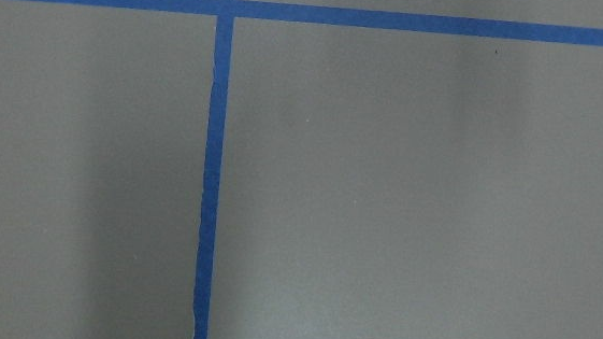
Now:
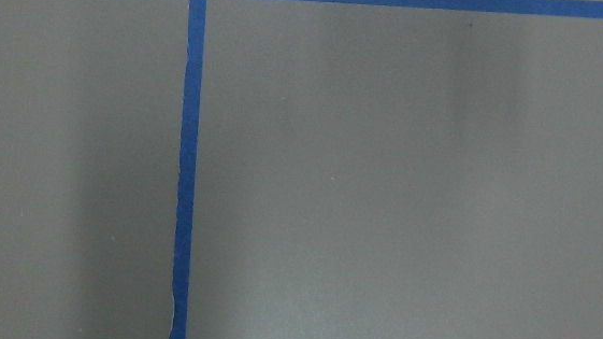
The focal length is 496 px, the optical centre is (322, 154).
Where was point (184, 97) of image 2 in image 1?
[209, 117]
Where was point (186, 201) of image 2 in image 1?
[209, 221]
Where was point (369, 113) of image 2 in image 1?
[392, 137]
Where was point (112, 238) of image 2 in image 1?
[134, 256]
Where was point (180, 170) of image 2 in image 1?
[203, 190]
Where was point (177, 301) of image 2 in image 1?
[198, 321]
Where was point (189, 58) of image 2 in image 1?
[215, 79]
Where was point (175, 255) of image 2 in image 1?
[197, 274]
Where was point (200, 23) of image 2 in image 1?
[226, 44]
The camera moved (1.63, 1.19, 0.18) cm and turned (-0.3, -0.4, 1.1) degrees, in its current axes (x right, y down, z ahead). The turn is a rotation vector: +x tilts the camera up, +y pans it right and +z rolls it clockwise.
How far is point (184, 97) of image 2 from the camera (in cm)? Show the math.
Match in image 1: (209, 117)
Lens distortion: small
With the camera's turn undone = (209, 117) rotated by (0.3, 0.4, -1.1) degrees = (212, 117)
Disparity in x = 212 - 184 = 28 px
Pixels from centre = 212 - 322 = -110 px
Depth = (focal length * move right - pixels from centre * move ahead) / disparity = (496 * 1.63 - (-110) * 0.18) / 28 = (808.48 - (-19.8)) / 28 = 828.28 / 28 = 29.6 cm
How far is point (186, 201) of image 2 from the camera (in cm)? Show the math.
Match in image 1: (209, 221)
Lens distortion: small
With the camera's turn undone = (209, 221) rotated by (0.3, 0.4, -1.1) degrees = (214, 220)
Disparity in x = 214 - 186 = 28 px
Pixels from centre = 214 - 322 = -108 px
Depth = (focal length * move right - pixels from centre * move ahead) / disparity = (496 * 1.63 - (-108) * 0.18) / 28 = (808.48 - (-19.44)) / 28 = 827.92 / 28 = 29.6 cm
